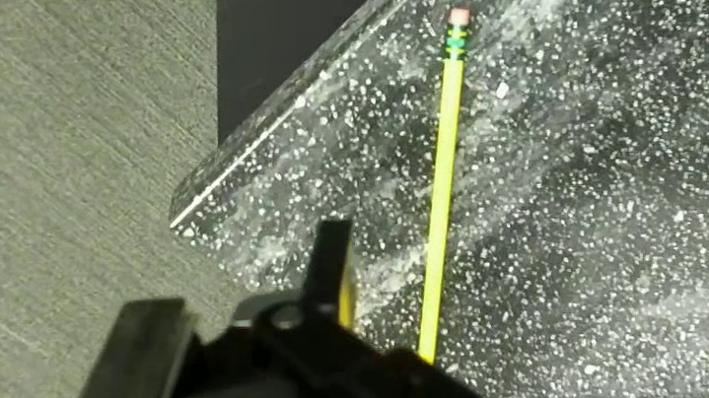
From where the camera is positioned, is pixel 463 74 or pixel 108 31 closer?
pixel 463 74

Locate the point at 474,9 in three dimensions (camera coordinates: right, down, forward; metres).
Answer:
(0.046, -0.072, 0.270)

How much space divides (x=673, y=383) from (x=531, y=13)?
208 millimetres

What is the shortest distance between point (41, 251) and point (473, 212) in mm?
1028

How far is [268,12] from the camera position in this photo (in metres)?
0.55

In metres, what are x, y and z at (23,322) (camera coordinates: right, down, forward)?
(-0.522, 0.195, 1.217)

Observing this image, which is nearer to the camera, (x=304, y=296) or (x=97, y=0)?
(x=304, y=296)

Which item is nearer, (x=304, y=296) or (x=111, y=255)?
(x=304, y=296)

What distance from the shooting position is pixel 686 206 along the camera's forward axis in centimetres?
31.4

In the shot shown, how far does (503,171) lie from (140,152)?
0.94 meters

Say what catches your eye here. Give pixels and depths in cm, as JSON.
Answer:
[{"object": "yellow pencil", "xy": [440, 188], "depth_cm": 28.8}]

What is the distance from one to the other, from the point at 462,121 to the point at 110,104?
36.41 inches

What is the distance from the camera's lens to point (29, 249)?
1171mm

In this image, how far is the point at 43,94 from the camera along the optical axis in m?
1.09

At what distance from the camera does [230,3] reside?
0.76 m

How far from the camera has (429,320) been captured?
312 millimetres

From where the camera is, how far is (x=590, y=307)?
32.7 centimetres

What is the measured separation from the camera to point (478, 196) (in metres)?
0.30
